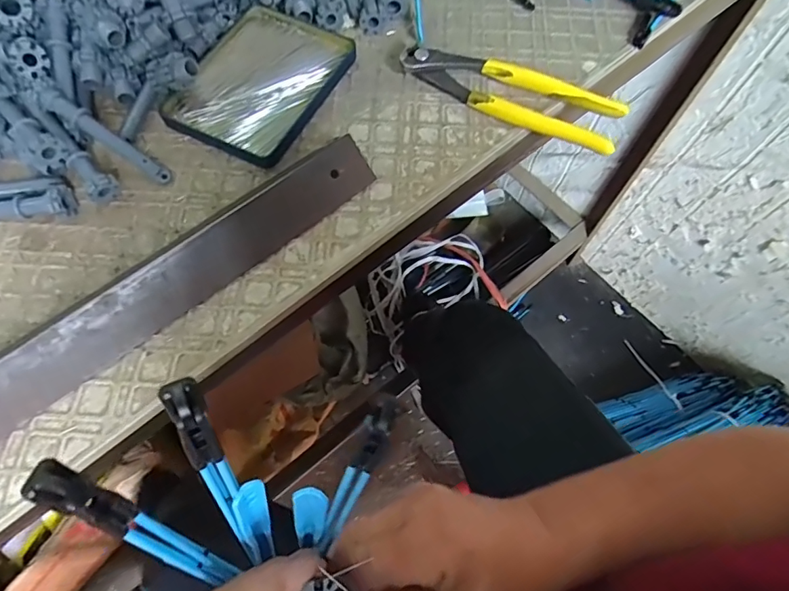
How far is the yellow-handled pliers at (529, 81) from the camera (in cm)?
35.7
